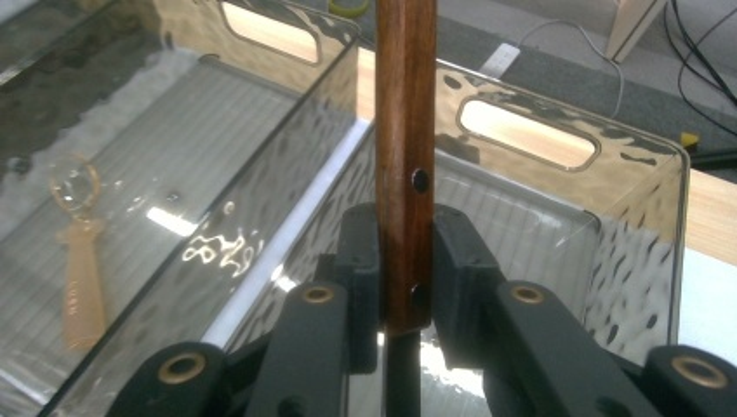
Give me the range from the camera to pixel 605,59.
1.373 m or so.
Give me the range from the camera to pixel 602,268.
0.225 m or so.
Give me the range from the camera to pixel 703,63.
1.373 m or so.
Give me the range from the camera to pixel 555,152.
0.231 m or so.
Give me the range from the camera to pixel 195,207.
0.250 m or so.
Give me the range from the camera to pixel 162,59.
0.294 m or so.
